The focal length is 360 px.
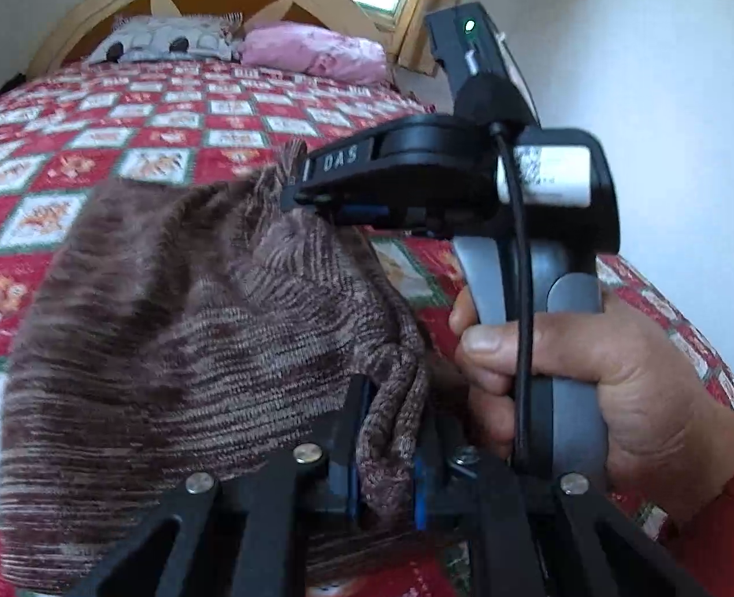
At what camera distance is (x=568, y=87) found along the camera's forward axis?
1.269 metres

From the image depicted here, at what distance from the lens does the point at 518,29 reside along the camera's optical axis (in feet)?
4.812

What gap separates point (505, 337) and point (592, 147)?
0.067 metres

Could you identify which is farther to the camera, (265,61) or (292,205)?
(265,61)

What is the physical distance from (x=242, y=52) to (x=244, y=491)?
4.620 feet

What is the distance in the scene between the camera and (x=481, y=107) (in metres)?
0.095

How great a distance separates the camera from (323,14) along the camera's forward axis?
121.3cm

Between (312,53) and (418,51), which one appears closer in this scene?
(312,53)

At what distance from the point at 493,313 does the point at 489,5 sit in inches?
85.53

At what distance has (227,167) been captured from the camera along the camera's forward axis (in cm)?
33.7

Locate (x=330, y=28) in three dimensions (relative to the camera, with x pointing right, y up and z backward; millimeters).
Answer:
(-186, 1230, -1268)

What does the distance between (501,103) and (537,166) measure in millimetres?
24

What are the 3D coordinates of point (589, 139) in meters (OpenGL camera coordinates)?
(0.064, 0.046, -0.080)

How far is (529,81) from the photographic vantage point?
4.854 ft

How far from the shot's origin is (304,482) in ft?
0.230

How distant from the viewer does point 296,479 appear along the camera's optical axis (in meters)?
0.068

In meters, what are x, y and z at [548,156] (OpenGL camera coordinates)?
(0.053, 0.042, -0.088)

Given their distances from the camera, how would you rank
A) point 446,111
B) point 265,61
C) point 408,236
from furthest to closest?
point 446,111
point 265,61
point 408,236

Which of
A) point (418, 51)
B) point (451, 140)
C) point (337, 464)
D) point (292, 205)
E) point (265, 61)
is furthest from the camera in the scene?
point (418, 51)

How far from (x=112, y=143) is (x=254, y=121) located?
237 millimetres

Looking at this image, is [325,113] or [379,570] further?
[325,113]

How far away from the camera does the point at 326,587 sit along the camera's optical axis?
9.4 cm

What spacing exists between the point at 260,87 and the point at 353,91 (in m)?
0.391
